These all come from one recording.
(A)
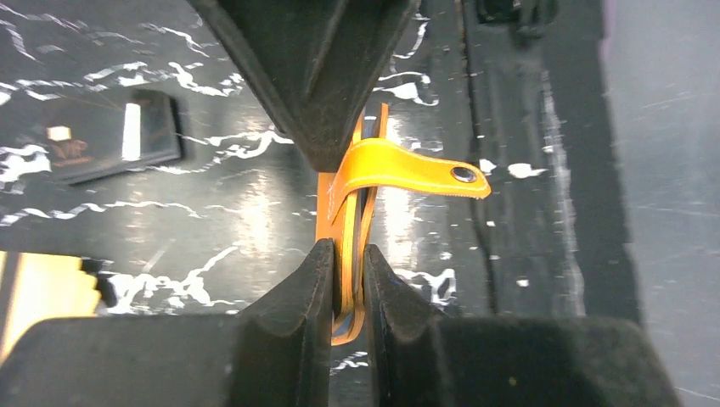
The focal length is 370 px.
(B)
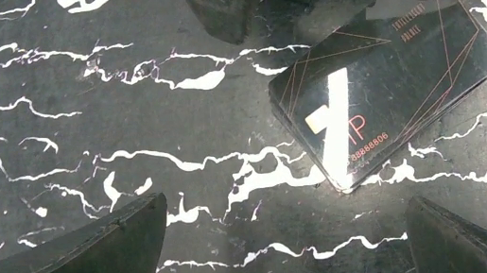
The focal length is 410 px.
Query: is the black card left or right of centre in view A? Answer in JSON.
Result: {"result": "left"}
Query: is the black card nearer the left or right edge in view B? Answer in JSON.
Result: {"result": "right"}
